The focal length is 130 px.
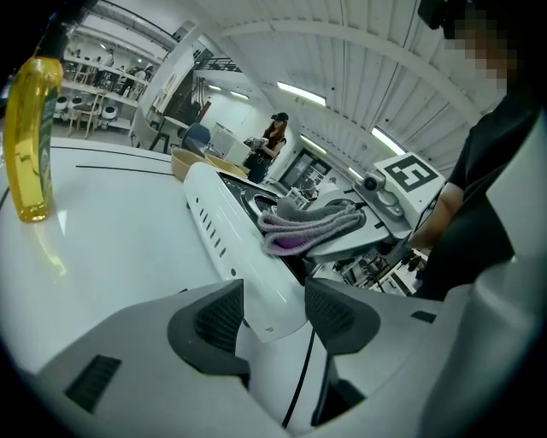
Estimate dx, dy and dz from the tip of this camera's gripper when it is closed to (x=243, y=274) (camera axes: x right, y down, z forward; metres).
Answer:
(-0.040, 0.006, 0.019)

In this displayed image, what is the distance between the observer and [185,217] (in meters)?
0.199

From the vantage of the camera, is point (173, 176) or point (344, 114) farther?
point (344, 114)

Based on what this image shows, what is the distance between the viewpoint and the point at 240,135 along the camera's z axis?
15.035ft

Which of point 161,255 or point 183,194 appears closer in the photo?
point 161,255

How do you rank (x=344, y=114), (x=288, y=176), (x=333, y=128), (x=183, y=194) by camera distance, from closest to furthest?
(x=183, y=194) → (x=344, y=114) → (x=333, y=128) → (x=288, y=176)

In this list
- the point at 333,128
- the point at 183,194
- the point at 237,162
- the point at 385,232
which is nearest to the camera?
the point at 385,232

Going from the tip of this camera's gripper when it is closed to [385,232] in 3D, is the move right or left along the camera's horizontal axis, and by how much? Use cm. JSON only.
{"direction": "right", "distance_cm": 11.9}

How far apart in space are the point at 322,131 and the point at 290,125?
1.258m

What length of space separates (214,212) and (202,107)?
6.358 meters

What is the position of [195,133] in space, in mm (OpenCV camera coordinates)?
(-1055, -1151, 1410)

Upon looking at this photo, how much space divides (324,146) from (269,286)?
5.742m

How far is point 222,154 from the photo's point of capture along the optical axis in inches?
49.75

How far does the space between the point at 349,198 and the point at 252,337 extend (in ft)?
0.732

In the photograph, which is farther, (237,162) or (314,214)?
(237,162)

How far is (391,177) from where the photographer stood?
125 mm

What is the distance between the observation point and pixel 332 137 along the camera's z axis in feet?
12.759

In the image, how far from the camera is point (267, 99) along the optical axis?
11.990 ft

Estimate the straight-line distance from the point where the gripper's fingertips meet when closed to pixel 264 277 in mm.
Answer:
20

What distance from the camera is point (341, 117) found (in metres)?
2.504

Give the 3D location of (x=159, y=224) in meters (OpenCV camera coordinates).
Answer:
(-0.167, 0.010, 0.153)

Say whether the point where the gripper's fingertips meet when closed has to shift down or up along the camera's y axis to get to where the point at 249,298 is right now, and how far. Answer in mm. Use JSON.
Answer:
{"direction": "down", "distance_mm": 33}

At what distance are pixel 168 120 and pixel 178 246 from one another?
7.716ft

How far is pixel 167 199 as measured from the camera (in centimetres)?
19.8

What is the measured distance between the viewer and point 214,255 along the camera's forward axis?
14.6 cm

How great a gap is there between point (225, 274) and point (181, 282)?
0.053m

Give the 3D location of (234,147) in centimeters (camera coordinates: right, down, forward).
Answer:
(-40.7, -74.2, 123.6)
